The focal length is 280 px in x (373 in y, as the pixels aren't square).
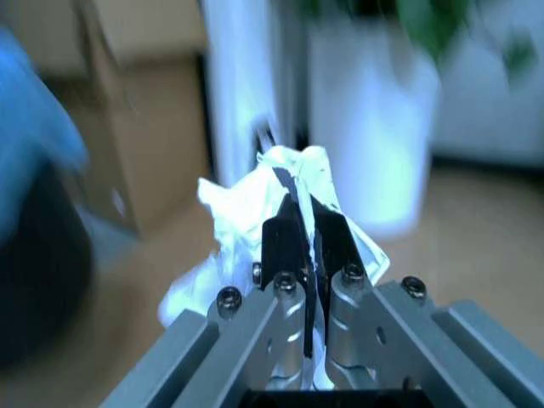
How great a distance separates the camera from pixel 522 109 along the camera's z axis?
0.956m

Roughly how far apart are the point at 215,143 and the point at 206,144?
7.8 cm

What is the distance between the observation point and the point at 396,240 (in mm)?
772

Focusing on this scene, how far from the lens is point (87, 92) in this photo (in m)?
0.754

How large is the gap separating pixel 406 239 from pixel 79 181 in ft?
3.484

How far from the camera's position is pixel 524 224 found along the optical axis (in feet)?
2.586

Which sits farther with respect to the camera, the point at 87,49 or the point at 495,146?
the point at 495,146

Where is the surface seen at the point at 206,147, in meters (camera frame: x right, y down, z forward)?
(-0.239, -0.173, 1.076)

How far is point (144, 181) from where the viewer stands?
856mm

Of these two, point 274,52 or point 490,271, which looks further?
point 274,52

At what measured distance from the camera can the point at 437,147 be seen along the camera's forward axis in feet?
3.628

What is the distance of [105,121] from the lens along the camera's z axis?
763 millimetres

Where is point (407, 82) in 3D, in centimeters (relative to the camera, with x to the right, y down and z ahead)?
(33.9, -22.5, 66.3)

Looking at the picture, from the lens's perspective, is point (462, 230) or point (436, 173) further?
point (436, 173)

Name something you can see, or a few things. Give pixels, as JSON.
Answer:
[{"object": "white wad", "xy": [237, 212]}]

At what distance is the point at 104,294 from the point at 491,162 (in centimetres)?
135.0

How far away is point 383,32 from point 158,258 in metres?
0.720

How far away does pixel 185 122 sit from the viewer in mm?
962
